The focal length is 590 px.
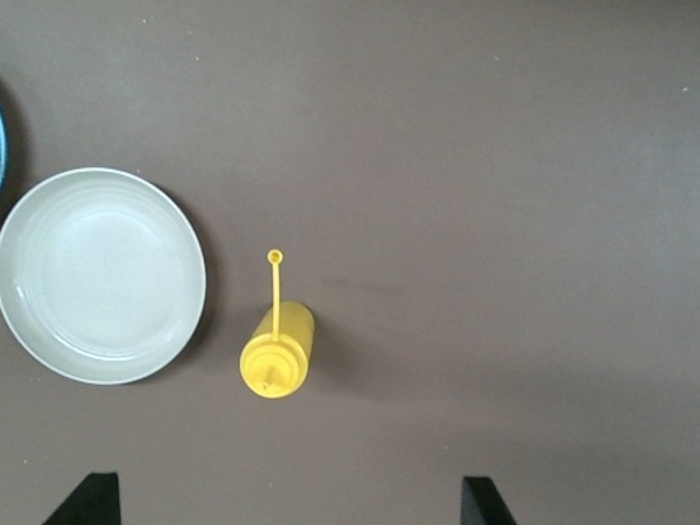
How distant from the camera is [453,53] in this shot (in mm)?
519

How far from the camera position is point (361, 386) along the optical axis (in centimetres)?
55.0

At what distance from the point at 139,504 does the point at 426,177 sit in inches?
16.74

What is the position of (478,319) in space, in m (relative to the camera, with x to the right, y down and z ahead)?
(0.118, 0.052, 0.541)

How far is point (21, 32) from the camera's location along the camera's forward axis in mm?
528

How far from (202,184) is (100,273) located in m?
0.129

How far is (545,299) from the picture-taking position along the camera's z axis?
0.538 meters

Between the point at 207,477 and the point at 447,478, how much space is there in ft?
0.767

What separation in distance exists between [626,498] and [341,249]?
1.183 feet

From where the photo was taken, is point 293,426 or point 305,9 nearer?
point 305,9

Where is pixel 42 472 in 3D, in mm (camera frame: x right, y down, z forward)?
(-309, 212, 569)

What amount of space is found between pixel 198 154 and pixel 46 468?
1.146 feet

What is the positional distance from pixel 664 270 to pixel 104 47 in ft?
1.793

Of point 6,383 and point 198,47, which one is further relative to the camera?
point 6,383

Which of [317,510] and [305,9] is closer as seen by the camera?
[305,9]

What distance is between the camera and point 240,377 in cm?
55.3

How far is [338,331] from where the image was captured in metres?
0.546

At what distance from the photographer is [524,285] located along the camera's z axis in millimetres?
537

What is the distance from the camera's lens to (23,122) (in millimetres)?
536

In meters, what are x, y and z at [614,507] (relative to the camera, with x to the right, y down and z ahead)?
(0.253, 0.234, 0.555)

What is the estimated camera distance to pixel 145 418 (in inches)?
22.07
